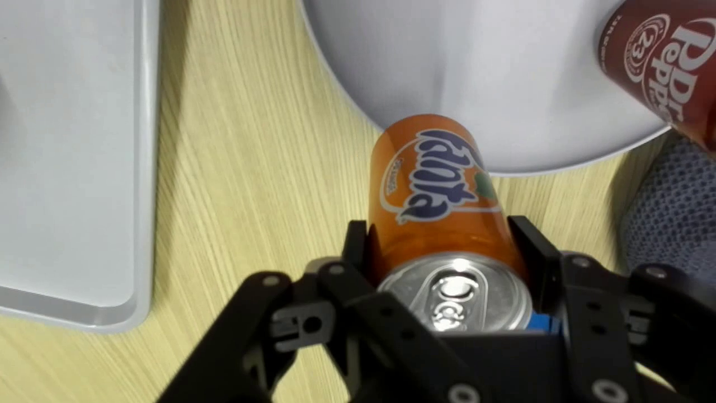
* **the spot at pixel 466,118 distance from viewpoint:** 260 millimetres
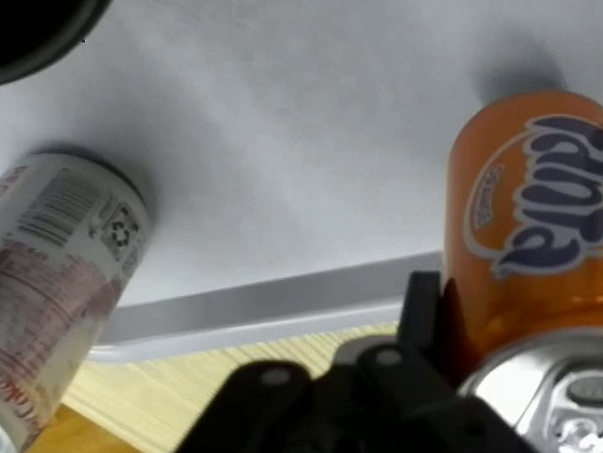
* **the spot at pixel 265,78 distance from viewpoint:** 244 millimetres
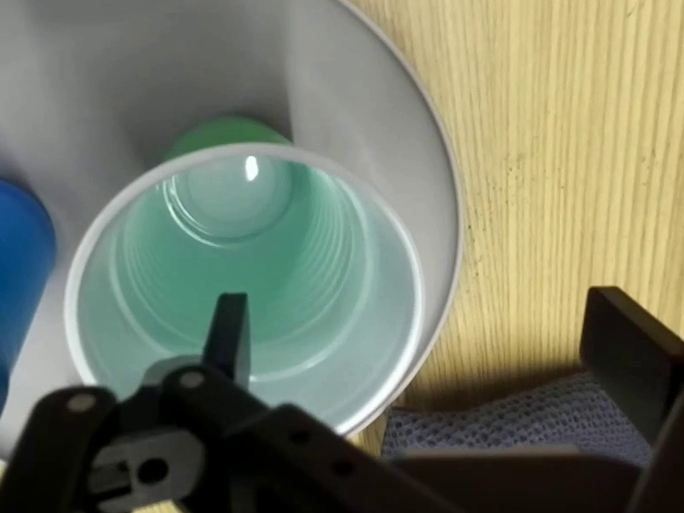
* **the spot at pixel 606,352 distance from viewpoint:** 152 millimetres
